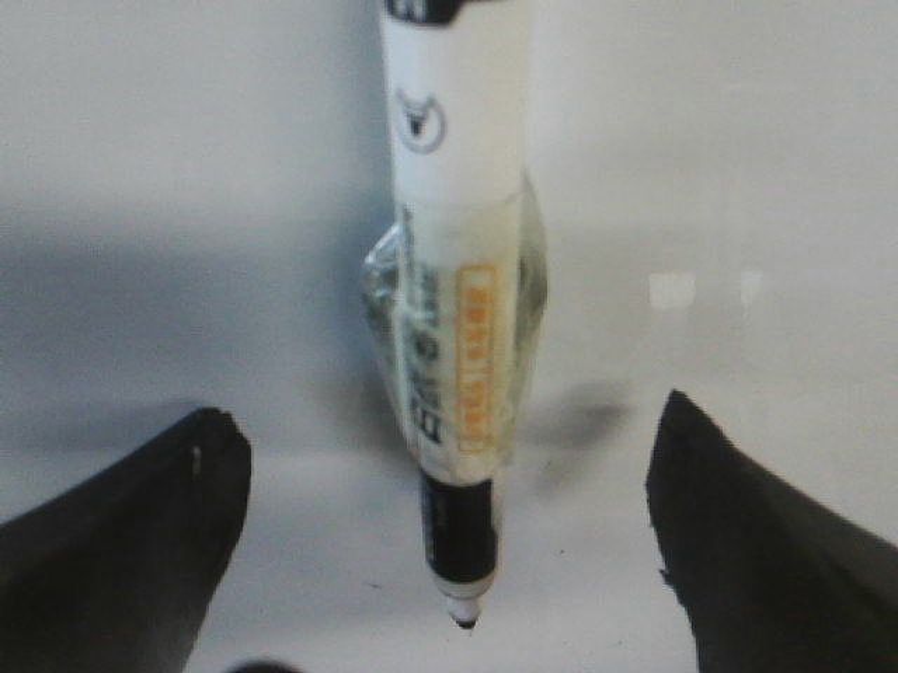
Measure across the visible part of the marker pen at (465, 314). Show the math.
Physical size ≈ 2.9 cm
Edge pixels: (368, 314), (540, 314)
Size in pixels = 540 − 368 = 172 px
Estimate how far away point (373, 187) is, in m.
0.102
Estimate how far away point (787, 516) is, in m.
0.079
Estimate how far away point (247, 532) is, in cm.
15.6
